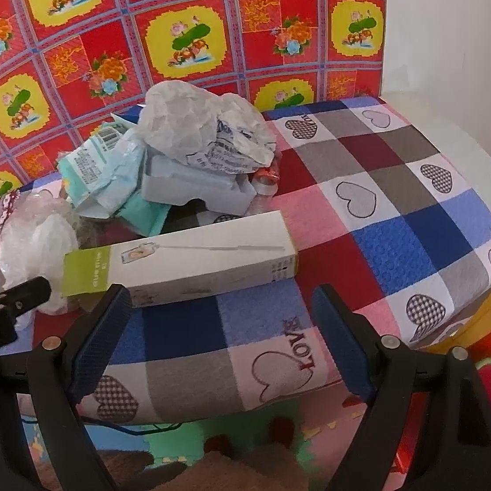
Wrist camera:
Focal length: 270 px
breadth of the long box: 6 cm
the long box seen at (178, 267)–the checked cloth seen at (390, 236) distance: 22 cm
